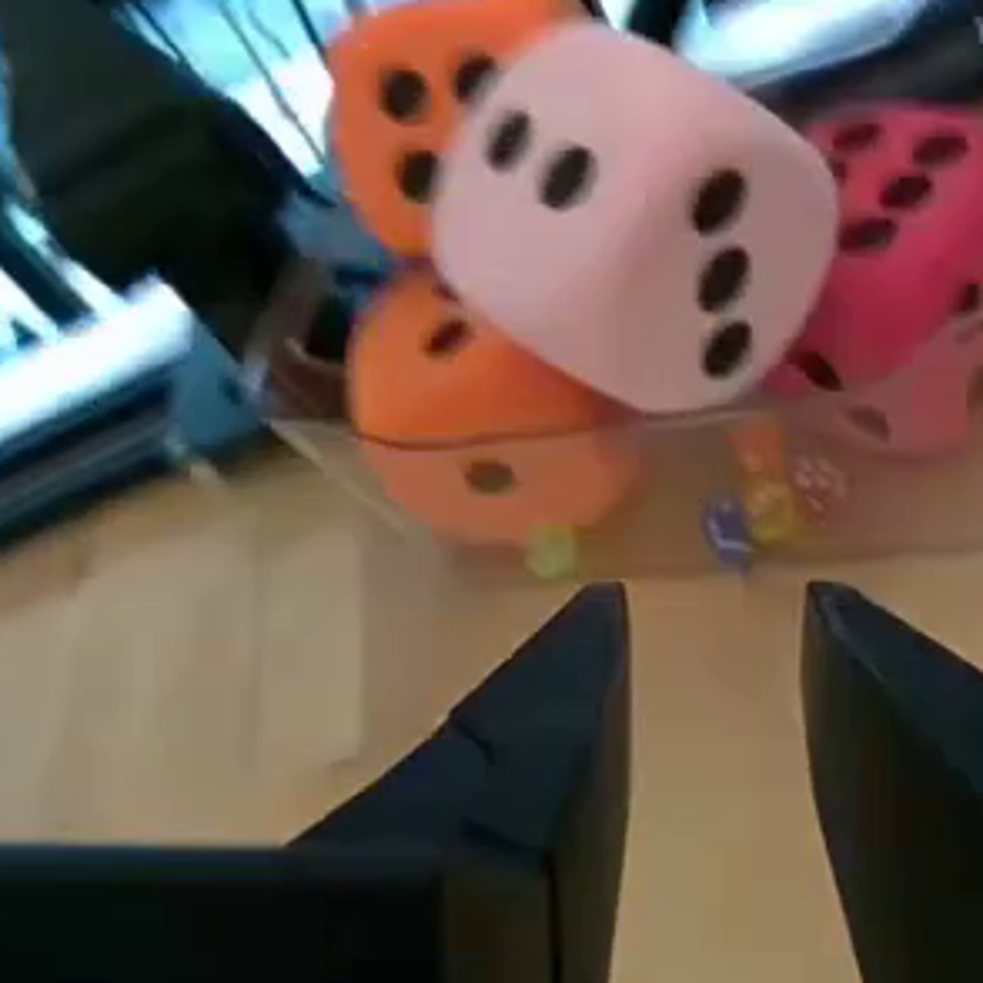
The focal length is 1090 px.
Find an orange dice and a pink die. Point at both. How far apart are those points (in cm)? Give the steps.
Orange dice: pixel (499, 453), depth ≈ 34.5 cm
Pink die: pixel (640, 198), depth ≈ 25.3 cm
Difference in the image plane ≈ 7.3 cm
Depth difference = 34.5 - 25.3 = 9.2 cm
Total distance = √(difference in the image plane² + depth difference²) = √(7.3² + 9.2²) = 11.7 cm
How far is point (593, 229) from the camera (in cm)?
25.7
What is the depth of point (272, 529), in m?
0.471
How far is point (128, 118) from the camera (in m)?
0.407
